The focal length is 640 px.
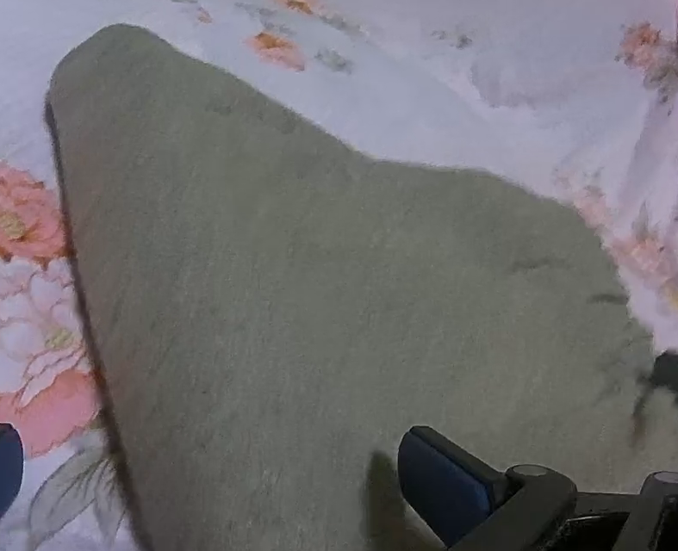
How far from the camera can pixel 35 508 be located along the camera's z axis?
12.6 centimetres

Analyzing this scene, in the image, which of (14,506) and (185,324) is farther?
(185,324)

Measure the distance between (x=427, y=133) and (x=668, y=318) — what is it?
0.292 meters

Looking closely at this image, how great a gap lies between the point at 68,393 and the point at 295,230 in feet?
0.279

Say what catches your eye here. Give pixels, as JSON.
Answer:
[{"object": "grey pants", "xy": [300, 306]}]

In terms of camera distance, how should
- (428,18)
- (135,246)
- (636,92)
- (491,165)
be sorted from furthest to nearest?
(428,18) → (636,92) → (491,165) → (135,246)

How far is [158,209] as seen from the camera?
18.3 cm

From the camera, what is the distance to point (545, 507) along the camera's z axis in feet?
0.302

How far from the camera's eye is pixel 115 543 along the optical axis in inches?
5.14

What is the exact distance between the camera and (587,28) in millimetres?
764

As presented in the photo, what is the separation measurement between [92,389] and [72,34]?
249 mm

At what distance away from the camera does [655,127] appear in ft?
2.346

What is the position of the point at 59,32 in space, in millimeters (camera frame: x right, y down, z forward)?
(-150, -138, 317)

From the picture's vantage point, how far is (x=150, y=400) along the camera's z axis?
14.6 centimetres

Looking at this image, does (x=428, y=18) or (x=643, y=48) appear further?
(x=428, y=18)

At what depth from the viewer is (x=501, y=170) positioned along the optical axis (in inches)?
22.66

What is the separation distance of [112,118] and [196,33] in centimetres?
24.6

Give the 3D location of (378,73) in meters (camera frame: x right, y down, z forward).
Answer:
(0.041, -0.185, 0.579)
